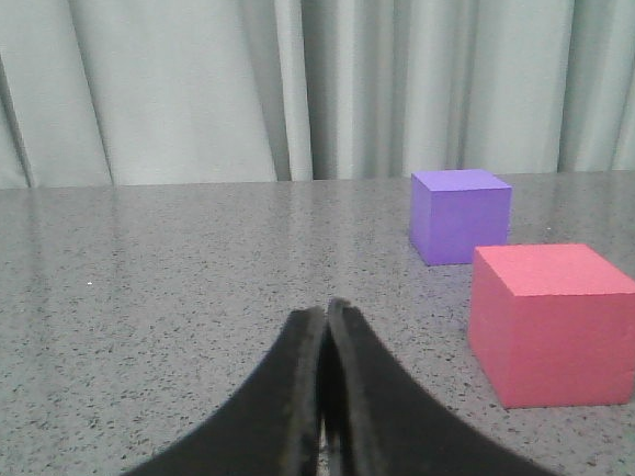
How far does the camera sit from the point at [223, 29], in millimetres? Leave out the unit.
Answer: 599
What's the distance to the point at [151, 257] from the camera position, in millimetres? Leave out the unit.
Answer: 442
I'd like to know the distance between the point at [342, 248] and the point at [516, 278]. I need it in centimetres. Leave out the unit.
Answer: 21.0
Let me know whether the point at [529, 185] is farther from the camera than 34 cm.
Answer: yep
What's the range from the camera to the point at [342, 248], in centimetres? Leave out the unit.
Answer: 45.0
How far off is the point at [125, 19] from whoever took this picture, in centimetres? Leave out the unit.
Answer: 59.5
